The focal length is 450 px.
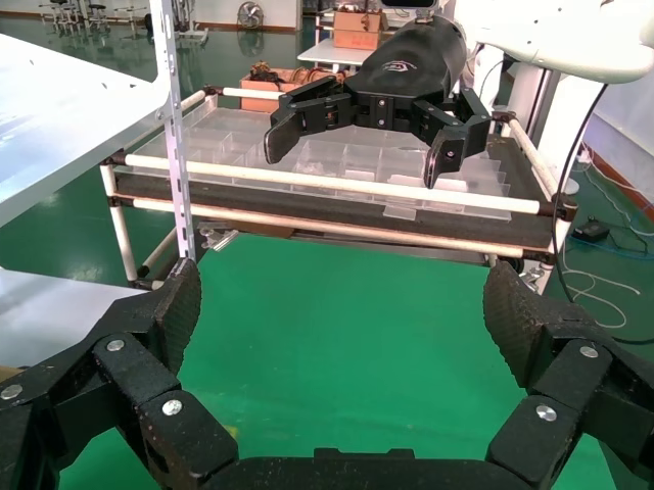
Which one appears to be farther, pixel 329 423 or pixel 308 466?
pixel 329 423

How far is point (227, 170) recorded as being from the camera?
3.532 ft

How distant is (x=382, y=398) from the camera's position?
56.9cm

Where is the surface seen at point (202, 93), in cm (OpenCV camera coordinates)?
(-41.8, -51.0, 149.1)

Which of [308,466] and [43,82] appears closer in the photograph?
[308,466]

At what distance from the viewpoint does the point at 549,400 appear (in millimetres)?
87

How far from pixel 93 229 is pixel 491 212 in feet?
6.247

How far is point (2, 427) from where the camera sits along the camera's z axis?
80 mm

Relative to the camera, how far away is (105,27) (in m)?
5.193

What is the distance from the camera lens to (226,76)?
3.700 m

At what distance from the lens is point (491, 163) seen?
1.189 m

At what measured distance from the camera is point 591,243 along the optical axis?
2337 millimetres

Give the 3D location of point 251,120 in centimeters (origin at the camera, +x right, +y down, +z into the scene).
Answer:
(-25.1, -41.4, 148.4)

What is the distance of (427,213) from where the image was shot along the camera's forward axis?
1.025 m

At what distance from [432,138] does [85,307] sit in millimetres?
802

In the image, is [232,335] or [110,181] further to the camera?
[110,181]

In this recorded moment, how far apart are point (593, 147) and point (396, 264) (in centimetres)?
304.1

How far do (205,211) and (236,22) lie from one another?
4674mm

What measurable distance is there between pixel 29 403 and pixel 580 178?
3491mm

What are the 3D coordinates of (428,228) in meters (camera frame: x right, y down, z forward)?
(0.227, -0.037, 1.001)

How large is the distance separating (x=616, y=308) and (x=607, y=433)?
2.146 m

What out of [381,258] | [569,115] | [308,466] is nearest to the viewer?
[308,466]

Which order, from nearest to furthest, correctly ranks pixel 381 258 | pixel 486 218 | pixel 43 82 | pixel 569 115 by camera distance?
pixel 43 82
pixel 381 258
pixel 486 218
pixel 569 115
